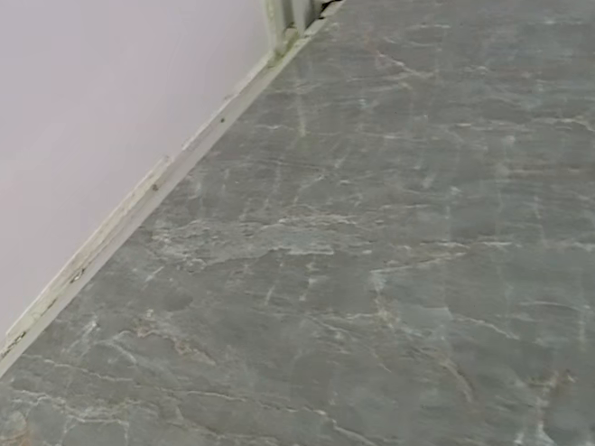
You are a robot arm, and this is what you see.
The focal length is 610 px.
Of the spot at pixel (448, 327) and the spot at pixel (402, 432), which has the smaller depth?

spot at pixel (402, 432)

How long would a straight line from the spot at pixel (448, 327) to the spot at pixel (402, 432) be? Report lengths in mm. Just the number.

49

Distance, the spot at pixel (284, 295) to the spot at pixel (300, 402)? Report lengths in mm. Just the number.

57

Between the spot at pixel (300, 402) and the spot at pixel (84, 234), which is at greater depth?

spot at pixel (84, 234)

